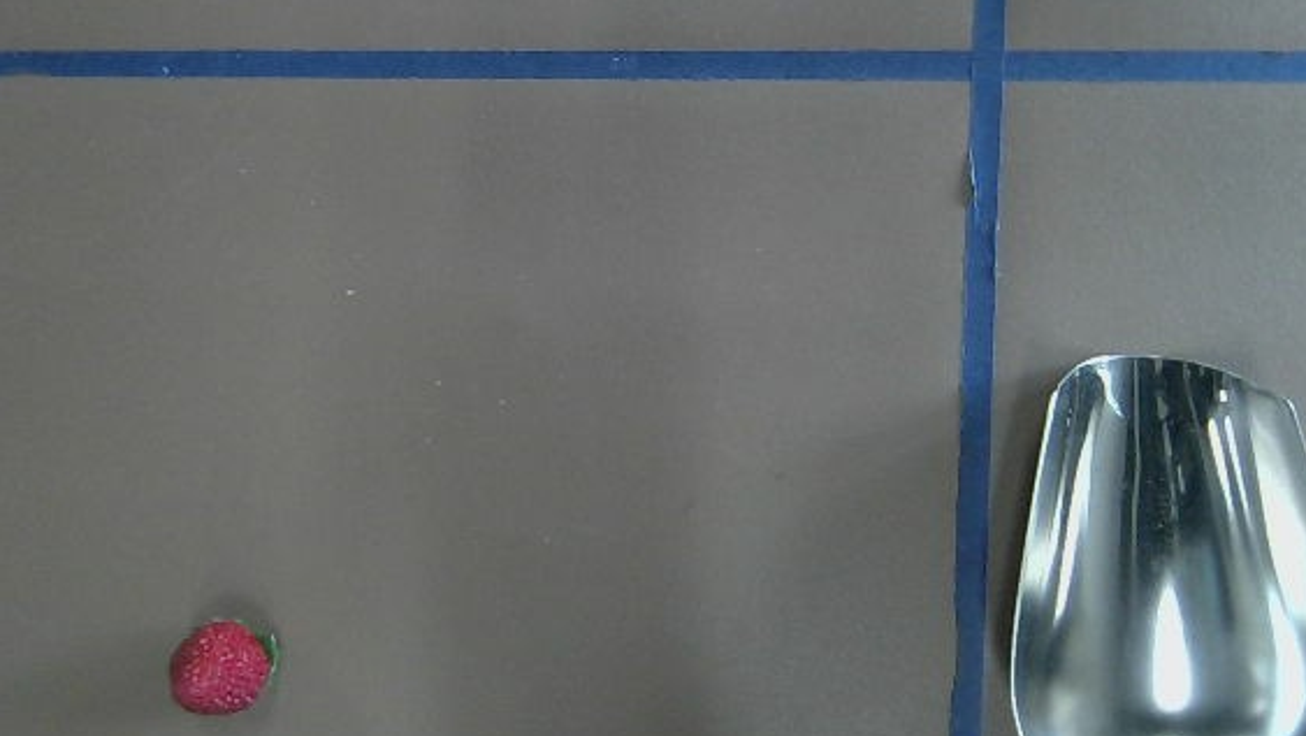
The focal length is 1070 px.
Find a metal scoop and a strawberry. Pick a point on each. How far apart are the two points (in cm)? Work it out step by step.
Metal scoop: pixel (1174, 590), depth ≈ 32.4 cm
Strawberry: pixel (221, 669), depth ≈ 35.3 cm
Offset across the image ≈ 30.0 cm
Depth offset = 35.3 − 32.4 = 2.9 cm
Total distance = √(offset across the image² + depth offset²) = √(30.0² + 2.9²) = 30.1 cm
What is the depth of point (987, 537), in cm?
34.8
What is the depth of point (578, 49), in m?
0.370
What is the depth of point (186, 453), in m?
0.384
